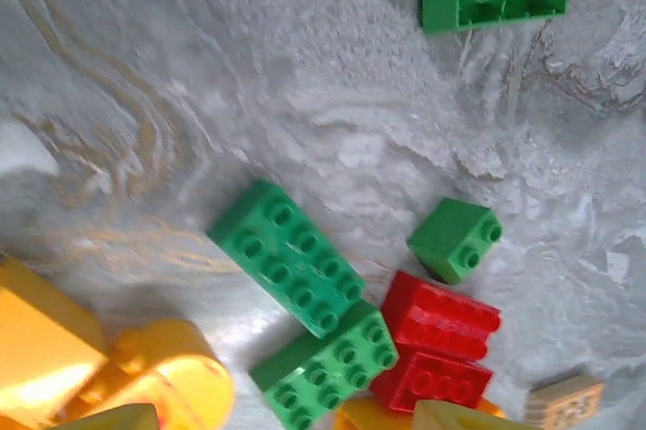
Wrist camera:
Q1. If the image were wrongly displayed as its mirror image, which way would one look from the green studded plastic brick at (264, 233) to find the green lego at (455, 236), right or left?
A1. Left

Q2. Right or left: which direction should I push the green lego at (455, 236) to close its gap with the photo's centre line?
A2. Left

